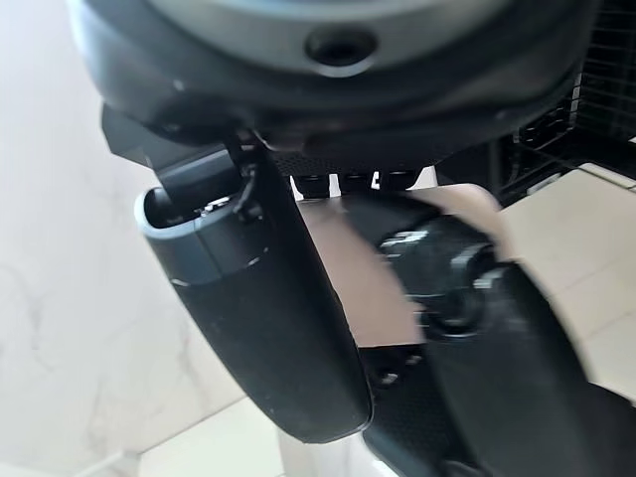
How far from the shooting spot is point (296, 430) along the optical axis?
83 millimetres

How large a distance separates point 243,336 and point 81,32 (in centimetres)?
5.9

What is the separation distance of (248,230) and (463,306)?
0.08 meters

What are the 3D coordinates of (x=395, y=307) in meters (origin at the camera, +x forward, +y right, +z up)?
(0.120, 0.031, -0.023)

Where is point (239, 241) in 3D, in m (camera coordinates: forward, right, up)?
(0.059, -0.015, 0.001)

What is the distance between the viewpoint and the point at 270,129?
5.5 cm

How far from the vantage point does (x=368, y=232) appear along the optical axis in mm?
103

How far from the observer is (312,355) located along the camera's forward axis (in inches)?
2.85

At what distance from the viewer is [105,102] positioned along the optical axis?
5.3cm

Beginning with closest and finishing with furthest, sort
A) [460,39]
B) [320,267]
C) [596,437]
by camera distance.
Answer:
1. [460,39]
2. [320,267]
3. [596,437]

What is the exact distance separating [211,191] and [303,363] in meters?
0.04

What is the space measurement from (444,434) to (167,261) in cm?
14.2

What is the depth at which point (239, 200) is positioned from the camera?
0.06 m

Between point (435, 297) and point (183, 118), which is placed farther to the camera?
point (435, 297)

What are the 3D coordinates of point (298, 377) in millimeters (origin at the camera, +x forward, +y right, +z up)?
(74, -4, -32)

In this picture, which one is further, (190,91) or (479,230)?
(479,230)

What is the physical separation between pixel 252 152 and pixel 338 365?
2.17 inches

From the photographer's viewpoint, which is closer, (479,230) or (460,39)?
(460,39)

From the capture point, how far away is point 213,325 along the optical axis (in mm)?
65

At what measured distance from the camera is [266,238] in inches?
2.42

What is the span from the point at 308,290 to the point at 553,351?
0.09 meters

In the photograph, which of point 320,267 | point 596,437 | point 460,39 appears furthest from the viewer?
point 596,437

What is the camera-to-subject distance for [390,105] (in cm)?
5.1
